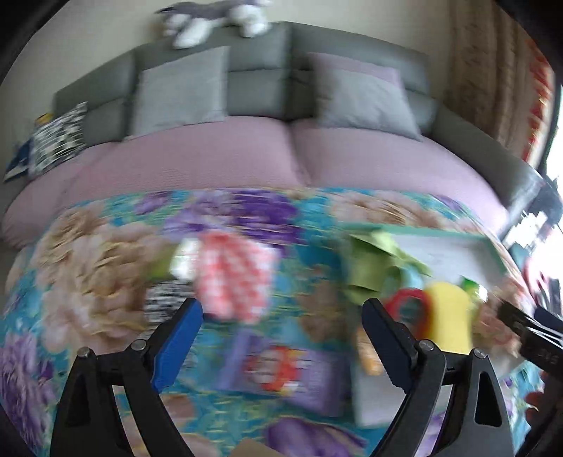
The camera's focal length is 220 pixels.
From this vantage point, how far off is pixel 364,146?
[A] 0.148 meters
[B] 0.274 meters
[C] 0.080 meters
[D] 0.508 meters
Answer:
[D] 0.508 meters
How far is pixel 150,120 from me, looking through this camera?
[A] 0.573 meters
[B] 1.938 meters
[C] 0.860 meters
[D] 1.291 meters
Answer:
[A] 0.573 meters
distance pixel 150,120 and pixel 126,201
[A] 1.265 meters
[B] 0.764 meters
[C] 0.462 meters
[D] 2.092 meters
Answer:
[C] 0.462 meters
